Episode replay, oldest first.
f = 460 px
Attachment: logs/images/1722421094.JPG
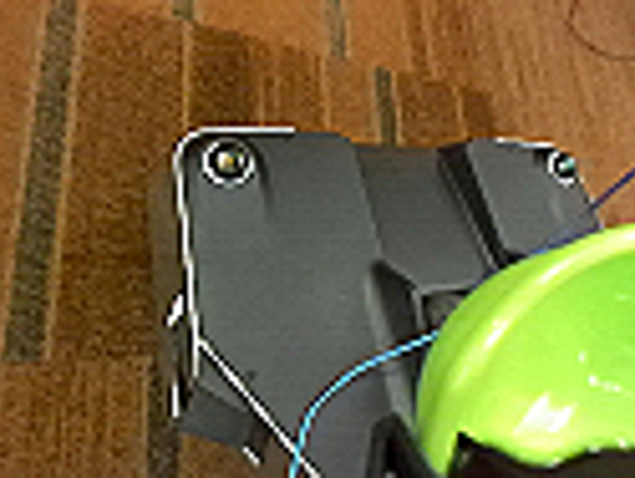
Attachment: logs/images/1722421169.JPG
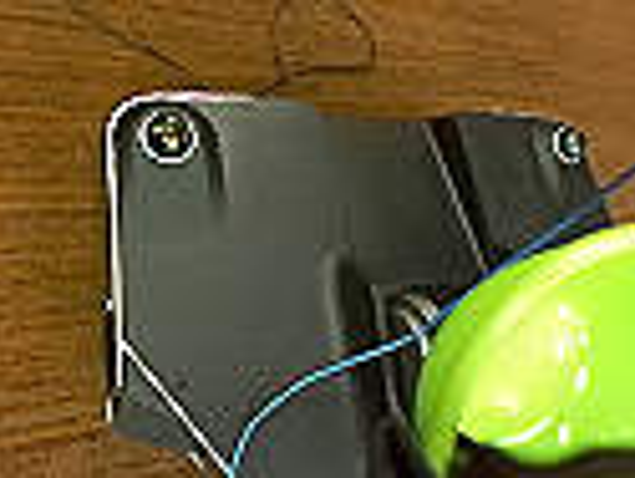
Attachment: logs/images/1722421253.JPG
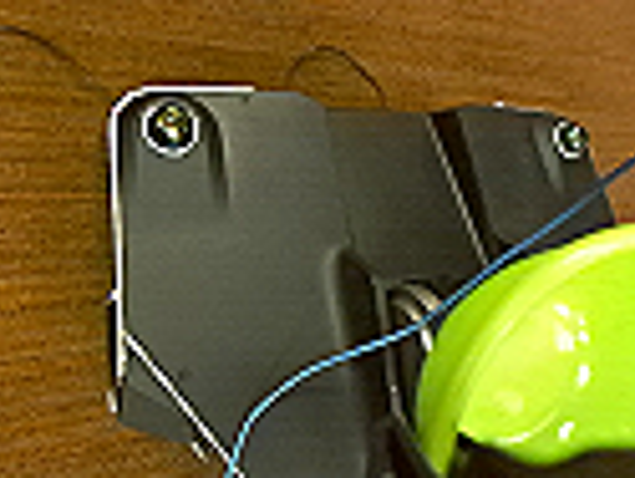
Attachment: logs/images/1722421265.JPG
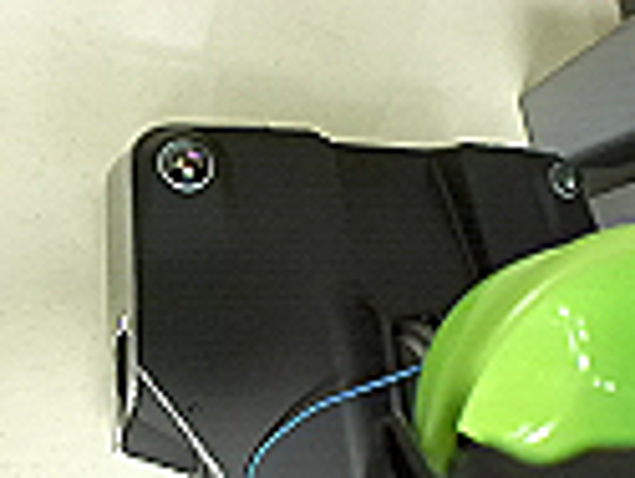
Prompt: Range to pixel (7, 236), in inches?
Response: About 26.5 in.

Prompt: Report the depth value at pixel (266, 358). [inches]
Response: About 17.4 in.

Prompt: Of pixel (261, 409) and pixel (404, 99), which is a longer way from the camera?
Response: Pixel (404, 99).

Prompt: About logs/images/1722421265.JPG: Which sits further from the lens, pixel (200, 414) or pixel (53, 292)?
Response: Pixel (53, 292).

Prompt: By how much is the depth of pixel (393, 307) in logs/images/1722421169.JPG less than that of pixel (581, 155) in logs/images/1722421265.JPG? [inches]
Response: 22.7 in.

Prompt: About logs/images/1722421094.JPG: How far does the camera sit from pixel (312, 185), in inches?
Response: About 21.4 in.

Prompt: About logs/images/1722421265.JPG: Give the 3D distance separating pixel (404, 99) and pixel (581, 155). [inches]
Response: About 16.1 in.

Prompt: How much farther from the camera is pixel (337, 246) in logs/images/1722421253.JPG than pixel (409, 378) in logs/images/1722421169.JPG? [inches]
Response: 3.0 in.

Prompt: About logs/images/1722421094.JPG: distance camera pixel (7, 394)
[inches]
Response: About 25.0 in.

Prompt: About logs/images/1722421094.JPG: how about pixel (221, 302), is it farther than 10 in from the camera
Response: Yes.

